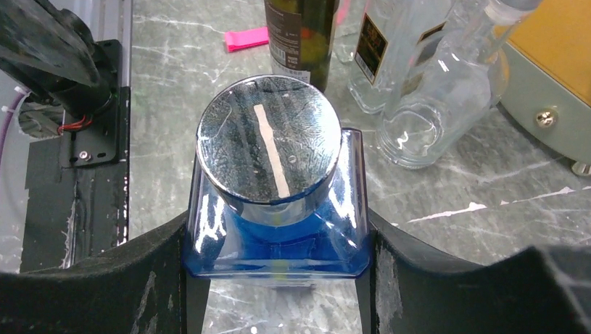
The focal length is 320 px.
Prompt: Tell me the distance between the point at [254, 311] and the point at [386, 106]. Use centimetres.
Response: Close to 29 centimetres.

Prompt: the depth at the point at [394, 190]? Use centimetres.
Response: Roughly 39 centimetres.

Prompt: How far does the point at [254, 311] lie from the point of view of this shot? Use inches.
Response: Somewhere near 13 inches.

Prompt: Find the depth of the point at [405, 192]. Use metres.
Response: 0.39 metres from the camera.

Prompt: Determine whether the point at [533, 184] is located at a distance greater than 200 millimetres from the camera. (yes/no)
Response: yes

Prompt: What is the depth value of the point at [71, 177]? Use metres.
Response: I'd say 0.39 metres.

